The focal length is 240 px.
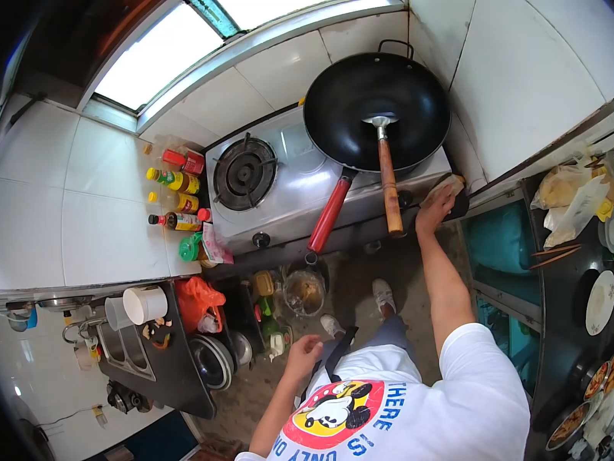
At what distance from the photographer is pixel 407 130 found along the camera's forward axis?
0.481m

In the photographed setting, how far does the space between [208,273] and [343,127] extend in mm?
694

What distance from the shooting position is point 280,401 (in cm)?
37.7

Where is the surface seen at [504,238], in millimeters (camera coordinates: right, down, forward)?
(729, 28, 645)

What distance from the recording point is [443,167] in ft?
1.669

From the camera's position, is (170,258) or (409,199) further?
(170,258)

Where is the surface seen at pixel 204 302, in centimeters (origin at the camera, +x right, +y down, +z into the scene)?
(-39.8, 27.1, 81.3)

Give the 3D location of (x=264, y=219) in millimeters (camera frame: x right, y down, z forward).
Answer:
(-126, -31, 691)

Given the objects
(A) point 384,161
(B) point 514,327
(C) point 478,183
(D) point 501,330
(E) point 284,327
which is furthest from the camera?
(E) point 284,327

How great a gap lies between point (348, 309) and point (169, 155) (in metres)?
1.188

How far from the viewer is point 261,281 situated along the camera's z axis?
127.7 centimetres

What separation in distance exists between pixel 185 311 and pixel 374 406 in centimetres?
78.8

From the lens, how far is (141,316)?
58.3cm

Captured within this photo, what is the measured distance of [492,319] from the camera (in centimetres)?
88.2

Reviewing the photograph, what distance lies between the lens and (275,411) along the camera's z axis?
0.363 m

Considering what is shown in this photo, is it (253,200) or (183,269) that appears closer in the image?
(253,200)

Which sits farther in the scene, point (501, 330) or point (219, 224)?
point (501, 330)

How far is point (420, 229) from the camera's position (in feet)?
1.659

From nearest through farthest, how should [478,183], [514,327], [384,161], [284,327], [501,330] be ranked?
[384,161] → [478,183] → [514,327] → [501,330] → [284,327]

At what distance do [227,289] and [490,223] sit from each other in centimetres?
126.7

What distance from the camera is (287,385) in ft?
1.325

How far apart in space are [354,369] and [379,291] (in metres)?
0.838

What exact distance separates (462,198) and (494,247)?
406mm
